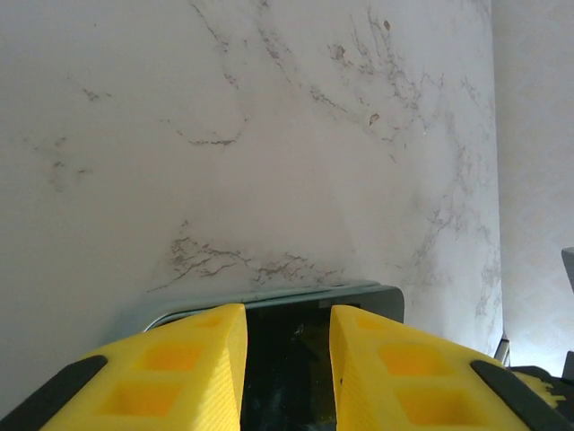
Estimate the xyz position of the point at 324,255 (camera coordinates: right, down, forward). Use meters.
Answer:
(0.018, 0.019, 0.164)

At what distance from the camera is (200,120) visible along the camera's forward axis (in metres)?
0.111

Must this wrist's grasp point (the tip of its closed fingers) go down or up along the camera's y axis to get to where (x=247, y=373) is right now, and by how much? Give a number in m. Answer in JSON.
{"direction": "down", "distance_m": 0.019}

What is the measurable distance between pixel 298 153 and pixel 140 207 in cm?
7.4

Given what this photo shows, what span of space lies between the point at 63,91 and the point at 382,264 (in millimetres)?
182

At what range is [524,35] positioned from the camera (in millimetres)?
517

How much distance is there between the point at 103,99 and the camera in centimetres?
8.8

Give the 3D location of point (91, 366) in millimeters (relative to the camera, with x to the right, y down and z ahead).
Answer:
(-34, 27, 61)

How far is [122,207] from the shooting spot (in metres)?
0.092

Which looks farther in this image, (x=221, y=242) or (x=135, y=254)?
(x=221, y=242)

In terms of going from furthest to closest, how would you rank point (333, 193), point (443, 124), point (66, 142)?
1. point (443, 124)
2. point (333, 193)
3. point (66, 142)

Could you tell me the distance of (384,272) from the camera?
0.214 metres

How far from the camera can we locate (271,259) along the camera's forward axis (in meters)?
0.136

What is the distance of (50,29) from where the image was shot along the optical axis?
7.9 cm

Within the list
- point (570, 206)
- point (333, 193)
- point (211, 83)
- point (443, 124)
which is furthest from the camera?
point (570, 206)

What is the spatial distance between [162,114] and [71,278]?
5.0cm

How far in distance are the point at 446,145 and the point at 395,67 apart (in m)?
0.120

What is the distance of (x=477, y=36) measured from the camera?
429 mm

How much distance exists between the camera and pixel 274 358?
4.51 inches

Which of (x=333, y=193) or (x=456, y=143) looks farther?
(x=456, y=143)

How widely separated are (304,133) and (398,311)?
103 mm

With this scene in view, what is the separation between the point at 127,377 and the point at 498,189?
2.077ft

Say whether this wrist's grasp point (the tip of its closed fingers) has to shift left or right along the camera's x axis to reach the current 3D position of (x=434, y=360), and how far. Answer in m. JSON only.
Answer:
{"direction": "right", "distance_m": 0.027}

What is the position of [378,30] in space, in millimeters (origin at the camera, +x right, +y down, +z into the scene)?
(56, -111, 211)

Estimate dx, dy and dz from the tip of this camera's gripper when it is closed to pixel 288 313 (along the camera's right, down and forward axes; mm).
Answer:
(0, 5, 25)

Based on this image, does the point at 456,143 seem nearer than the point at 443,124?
No

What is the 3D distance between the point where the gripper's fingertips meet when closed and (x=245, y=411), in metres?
0.034
